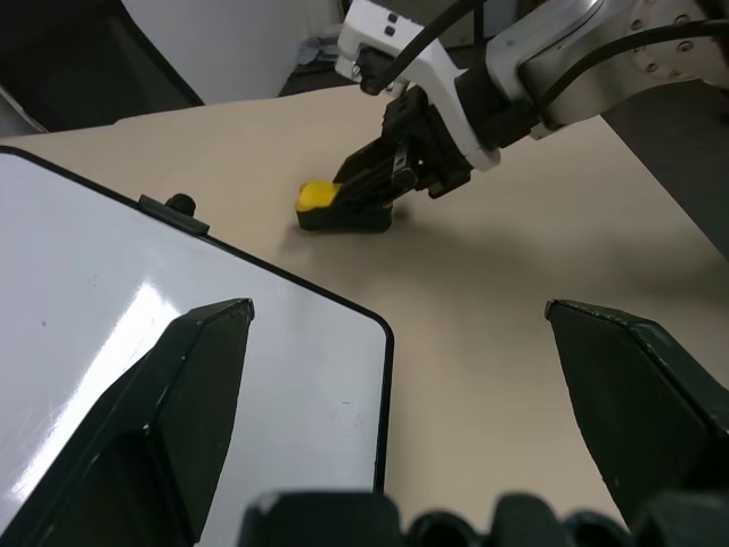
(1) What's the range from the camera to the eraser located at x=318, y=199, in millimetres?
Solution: Roughly 329 mm.
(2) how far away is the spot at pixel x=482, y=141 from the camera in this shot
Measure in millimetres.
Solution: Roughly 251 mm.
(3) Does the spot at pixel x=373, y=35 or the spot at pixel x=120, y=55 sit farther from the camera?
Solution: The spot at pixel x=120, y=55.
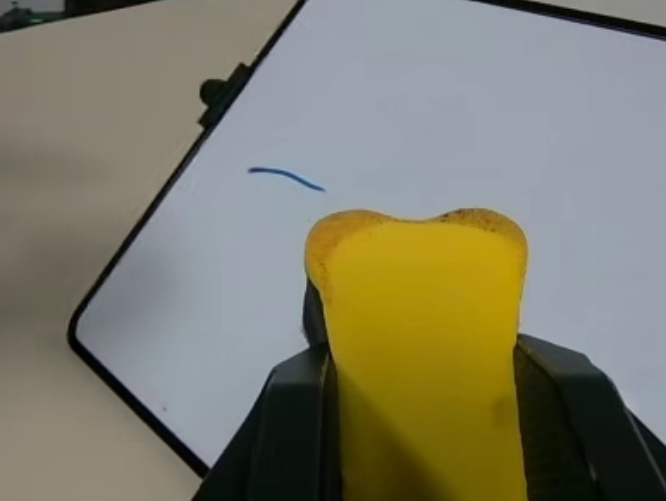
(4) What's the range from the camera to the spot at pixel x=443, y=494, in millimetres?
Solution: Roughly 86 mm.
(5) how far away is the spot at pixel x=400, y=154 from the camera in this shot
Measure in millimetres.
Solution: Roughly 242 mm.
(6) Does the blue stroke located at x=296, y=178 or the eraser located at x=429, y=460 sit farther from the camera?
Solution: The blue stroke.
